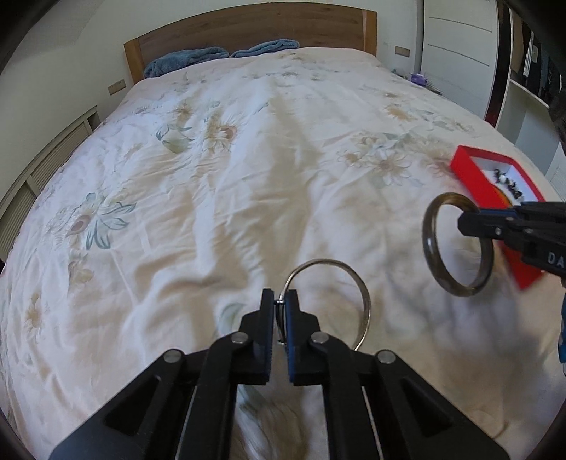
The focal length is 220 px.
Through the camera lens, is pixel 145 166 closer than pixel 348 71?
Yes

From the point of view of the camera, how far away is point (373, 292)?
148mm

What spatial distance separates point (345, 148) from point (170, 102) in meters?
0.63

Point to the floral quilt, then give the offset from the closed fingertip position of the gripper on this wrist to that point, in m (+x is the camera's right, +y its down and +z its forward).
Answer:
(248, 177), offset (-0.029, -0.091, 0.063)

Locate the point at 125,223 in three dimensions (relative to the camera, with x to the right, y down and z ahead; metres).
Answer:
(-0.162, -0.016, 0.186)

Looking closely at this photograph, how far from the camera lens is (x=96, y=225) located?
18.2 cm

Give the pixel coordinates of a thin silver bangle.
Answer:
(366, 301)

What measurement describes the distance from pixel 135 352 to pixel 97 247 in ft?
0.41

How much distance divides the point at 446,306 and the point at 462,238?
0.256 ft

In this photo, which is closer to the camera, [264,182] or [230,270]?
[230,270]

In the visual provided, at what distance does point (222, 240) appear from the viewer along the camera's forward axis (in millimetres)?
152

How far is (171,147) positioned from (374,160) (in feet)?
0.98

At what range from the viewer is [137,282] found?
0.475 ft

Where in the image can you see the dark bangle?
(430,244)

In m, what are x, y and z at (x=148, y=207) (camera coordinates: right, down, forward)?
(-0.142, -0.034, 0.201)

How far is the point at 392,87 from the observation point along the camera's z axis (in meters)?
0.55

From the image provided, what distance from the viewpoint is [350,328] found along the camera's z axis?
137mm

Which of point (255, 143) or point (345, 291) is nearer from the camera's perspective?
point (345, 291)

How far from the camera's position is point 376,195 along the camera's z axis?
0.21 metres

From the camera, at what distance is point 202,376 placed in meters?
0.06
